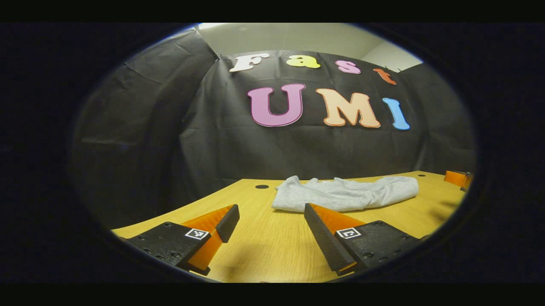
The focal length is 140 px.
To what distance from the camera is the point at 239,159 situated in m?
0.67

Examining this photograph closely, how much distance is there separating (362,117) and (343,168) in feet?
1.10

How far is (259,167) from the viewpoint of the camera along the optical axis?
0.66 metres

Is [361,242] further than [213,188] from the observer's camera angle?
No

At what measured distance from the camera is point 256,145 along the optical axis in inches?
25.80

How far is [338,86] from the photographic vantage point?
60.3 cm

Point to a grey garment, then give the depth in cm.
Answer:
[345, 194], 34.7 cm

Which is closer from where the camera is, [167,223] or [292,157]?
[167,223]

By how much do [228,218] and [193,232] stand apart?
0.148 feet

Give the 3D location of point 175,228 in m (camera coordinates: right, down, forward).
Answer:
(-0.069, 0.058, 0.064)

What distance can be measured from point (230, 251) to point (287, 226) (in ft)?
0.45

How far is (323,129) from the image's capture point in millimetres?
613

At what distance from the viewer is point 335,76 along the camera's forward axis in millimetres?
603

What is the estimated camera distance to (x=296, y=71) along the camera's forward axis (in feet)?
2.04

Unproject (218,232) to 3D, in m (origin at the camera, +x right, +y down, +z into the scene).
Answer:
(-0.042, 0.068, 0.085)

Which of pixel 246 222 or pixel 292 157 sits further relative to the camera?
pixel 292 157

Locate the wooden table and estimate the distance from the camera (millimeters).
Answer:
(272, 246), 190 millimeters

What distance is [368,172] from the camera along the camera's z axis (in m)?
0.59

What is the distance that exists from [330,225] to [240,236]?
207 mm
